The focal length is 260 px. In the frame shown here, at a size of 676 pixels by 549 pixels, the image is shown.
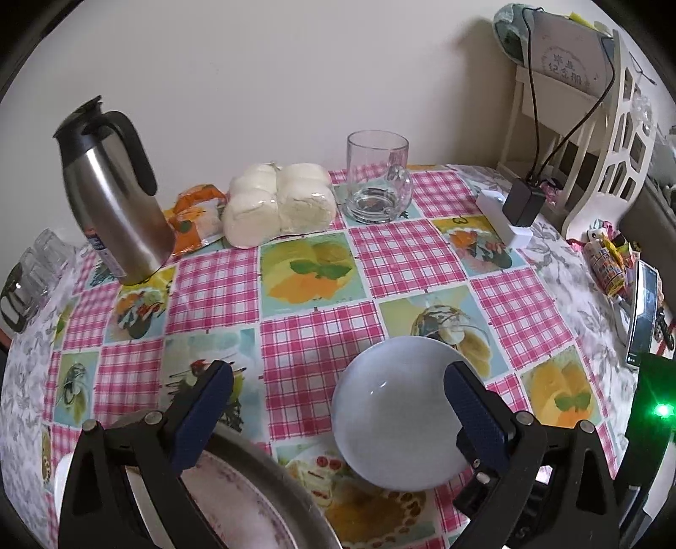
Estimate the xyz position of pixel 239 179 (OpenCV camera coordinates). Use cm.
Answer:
(-13.5, -15.4, 31.9)

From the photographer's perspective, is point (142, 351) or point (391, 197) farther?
point (391, 197)

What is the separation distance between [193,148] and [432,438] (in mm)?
535

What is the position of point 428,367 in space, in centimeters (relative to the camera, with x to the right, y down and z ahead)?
(7.3, 6.2, 19.3)

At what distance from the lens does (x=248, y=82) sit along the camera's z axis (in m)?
0.306

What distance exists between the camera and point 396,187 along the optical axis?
0.986 feet

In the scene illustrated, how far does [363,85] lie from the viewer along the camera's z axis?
35.3 cm

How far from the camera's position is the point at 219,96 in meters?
0.310

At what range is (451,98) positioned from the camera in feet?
1.262

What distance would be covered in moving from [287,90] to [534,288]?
0.489 metres

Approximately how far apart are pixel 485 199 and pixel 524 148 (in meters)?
0.357

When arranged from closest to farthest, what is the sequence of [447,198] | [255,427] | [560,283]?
[255,427] < [560,283] < [447,198]

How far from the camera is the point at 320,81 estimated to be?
1.098 feet

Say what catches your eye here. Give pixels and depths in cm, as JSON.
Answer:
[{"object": "worktop", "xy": [308, 330], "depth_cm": 25.7}]

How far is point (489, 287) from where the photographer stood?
27.9cm

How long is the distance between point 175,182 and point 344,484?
536 millimetres

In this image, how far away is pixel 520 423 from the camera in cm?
6.2

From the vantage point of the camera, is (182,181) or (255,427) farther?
(182,181)
